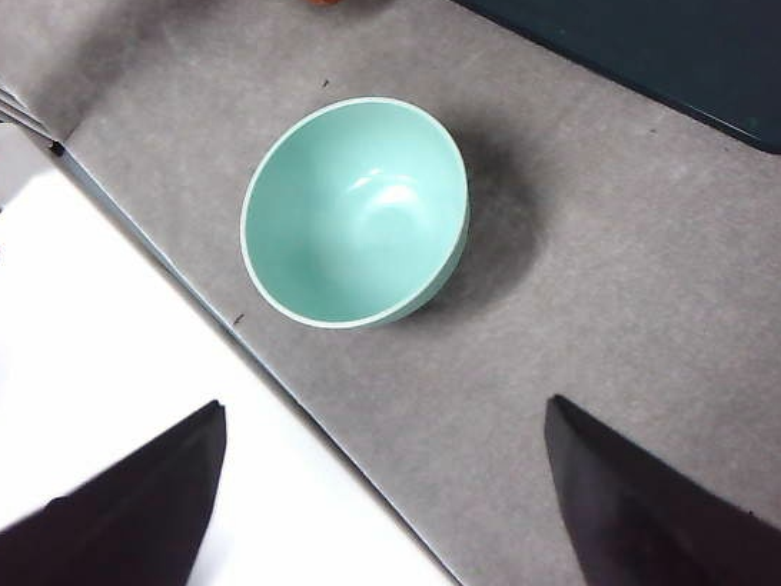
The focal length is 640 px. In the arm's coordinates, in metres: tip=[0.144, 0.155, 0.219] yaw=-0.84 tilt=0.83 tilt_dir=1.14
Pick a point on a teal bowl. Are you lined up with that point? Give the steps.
Teal bowl: at (354, 212)
Going straight down, the gripper lands at: (557, 479)
Gap right in the picture ≈ -0.099 m
Gap up in the picture ≈ 0.146 m
Picture right, in the arm's axes = (cos(yaw), sin(yaw)) = (cos(-0.84), sin(-0.84)) = (0.667, -0.745)
Picture up, in the arm's axes = (-sin(yaw), cos(yaw)) = (0.745, 0.667)
Move = gap right · picture right + gap up · picture up = -0.099 · (0.667, -0.745) + 0.146 · (0.745, 0.667) = (0.043, 0.171) m
Goal = tip + move = (0.144, 0.155) + (0.043, 0.171) = (0.187, 0.326) m
Length of the move = √(0.043² + 0.171²) = 0.176 m
Lined up (within 0.02 m)? 0.176 ≥ 0.02, so no
